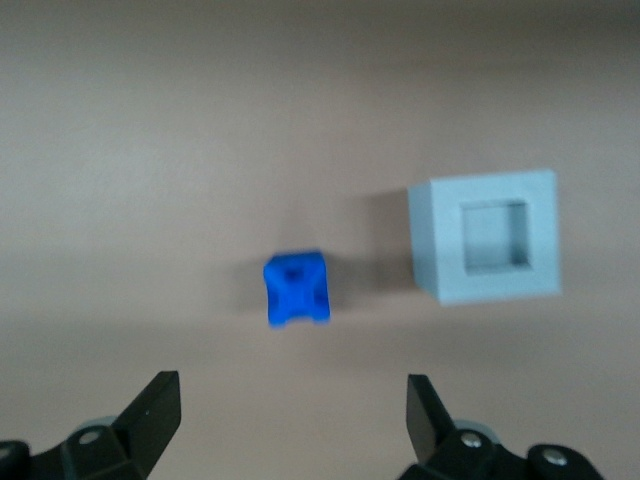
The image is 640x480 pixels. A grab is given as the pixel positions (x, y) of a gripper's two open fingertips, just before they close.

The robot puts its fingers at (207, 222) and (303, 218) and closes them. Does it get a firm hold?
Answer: No

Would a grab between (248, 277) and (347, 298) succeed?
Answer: Yes

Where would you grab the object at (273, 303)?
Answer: [[257, 292], [340, 285]]

